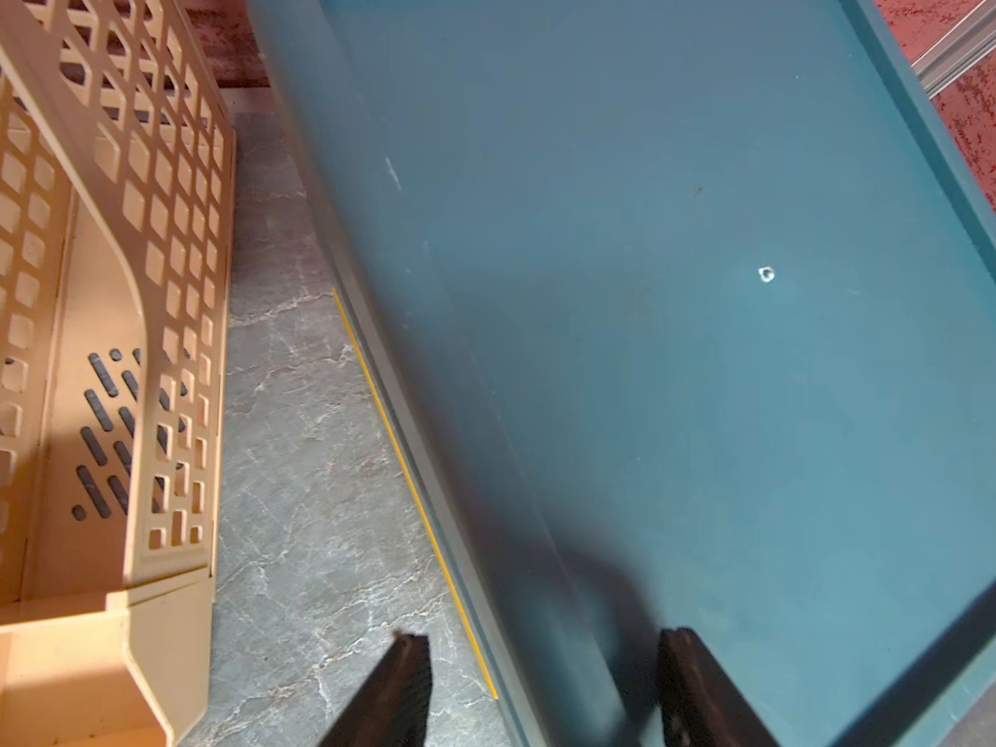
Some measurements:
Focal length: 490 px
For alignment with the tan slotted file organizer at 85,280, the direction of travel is left.
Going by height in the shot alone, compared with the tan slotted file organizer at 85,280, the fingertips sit lower.
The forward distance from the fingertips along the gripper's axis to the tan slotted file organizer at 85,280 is 21.0 cm.
